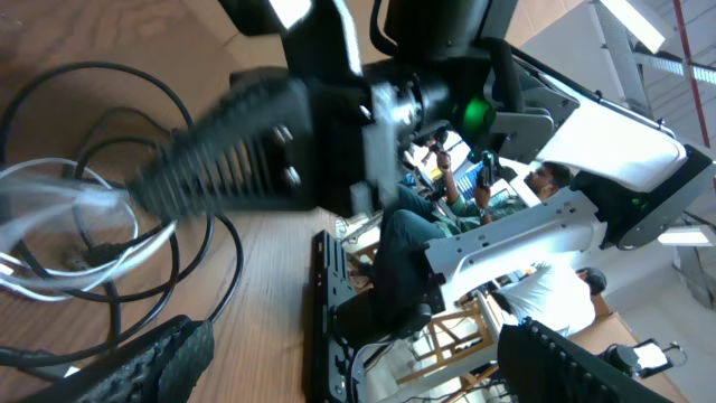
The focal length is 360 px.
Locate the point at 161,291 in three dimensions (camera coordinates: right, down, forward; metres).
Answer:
(-0.170, 0.076, 0.306)

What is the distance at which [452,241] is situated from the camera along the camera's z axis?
42.4cm

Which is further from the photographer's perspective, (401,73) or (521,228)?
(521,228)

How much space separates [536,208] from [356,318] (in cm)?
24.7

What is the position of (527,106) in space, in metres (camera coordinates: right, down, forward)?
(0.111, -0.064, 0.243)

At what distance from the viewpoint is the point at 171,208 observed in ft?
0.473

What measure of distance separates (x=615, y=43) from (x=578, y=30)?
0.317m

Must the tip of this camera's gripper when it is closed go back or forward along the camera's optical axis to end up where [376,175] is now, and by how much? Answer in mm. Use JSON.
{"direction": "forward", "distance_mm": 76}

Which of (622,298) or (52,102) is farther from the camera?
(622,298)

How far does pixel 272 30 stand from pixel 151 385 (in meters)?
0.152

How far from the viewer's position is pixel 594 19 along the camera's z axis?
9.953 ft

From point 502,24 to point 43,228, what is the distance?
13.43 inches

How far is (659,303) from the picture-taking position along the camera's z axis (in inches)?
147.53

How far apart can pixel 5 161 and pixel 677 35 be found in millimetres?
3663

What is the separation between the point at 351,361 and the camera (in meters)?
0.433

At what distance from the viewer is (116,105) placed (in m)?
0.401

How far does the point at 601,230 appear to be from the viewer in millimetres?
388

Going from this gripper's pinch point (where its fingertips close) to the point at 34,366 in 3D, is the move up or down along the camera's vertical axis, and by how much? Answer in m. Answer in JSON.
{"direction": "down", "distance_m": 0.061}

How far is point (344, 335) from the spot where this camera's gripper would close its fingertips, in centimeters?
37.0

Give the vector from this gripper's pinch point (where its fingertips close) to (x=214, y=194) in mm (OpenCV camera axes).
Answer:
(-61, -37, 58)

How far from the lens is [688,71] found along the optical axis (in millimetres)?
2761

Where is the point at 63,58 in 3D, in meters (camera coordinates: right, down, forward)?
(-0.311, -0.150, 0.374)

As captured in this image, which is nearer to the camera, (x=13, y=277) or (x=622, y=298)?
(x=13, y=277)

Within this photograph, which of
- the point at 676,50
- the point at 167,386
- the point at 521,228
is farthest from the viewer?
the point at 676,50

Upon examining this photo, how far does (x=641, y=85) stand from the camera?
3136mm

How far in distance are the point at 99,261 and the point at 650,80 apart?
4.016m

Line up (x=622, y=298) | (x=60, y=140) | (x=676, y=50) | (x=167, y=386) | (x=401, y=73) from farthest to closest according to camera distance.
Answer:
(x=622, y=298) → (x=676, y=50) → (x=60, y=140) → (x=401, y=73) → (x=167, y=386)
